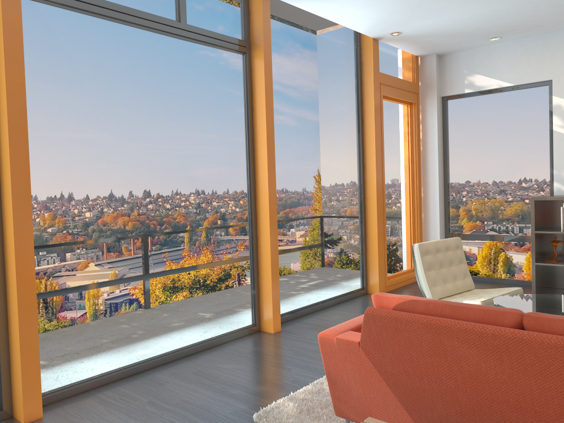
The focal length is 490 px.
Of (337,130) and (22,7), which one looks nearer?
(22,7)

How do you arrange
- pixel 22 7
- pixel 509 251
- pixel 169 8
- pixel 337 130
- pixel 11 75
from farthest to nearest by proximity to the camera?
pixel 509 251 → pixel 337 130 → pixel 169 8 → pixel 22 7 → pixel 11 75

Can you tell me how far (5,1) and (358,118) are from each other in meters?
4.10

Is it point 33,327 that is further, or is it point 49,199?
point 49,199

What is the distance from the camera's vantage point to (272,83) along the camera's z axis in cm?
486

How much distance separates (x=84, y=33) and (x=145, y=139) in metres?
0.83

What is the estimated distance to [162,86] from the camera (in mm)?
3881

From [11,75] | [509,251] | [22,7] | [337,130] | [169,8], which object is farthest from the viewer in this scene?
[509,251]

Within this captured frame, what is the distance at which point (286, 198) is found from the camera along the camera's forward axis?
5.02m

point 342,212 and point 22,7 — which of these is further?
point 342,212

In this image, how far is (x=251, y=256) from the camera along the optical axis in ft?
15.2

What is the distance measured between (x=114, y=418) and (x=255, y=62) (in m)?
3.17

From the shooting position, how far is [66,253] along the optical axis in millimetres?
3297

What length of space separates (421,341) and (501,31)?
5.07m

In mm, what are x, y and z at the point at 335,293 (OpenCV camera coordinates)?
(624, 1007, 5679)

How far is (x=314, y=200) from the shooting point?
5.37m

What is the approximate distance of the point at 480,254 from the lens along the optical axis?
22.0 ft

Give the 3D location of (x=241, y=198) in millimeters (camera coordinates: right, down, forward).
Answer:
(-376, -81, 4535)

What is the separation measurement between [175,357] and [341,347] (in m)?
2.04

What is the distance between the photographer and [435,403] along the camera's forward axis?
6.76ft

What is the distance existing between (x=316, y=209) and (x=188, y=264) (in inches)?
71.8

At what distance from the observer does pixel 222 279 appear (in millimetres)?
4359

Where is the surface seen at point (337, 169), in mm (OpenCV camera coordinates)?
(647, -443, 5708)
